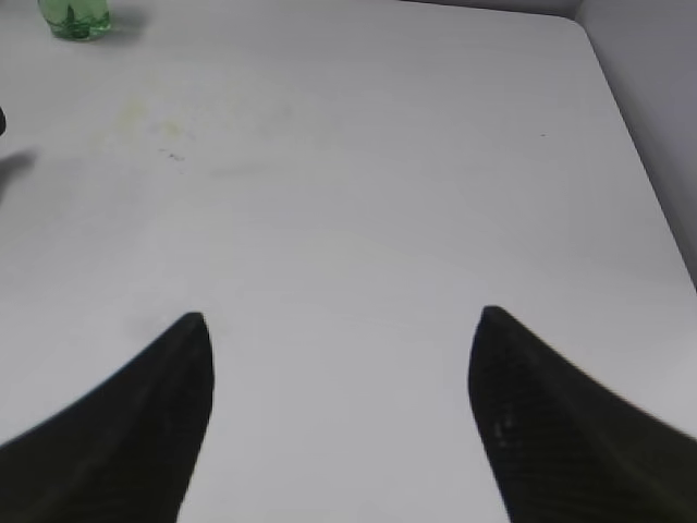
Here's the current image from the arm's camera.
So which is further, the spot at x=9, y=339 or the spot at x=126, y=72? the spot at x=126, y=72
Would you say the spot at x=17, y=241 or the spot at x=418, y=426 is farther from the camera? the spot at x=17, y=241
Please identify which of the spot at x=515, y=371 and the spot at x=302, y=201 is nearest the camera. the spot at x=515, y=371
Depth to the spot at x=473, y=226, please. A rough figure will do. 42 cm
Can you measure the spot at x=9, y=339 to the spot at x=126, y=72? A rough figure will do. 27 cm
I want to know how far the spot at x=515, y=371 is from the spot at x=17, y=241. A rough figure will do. 38 cm
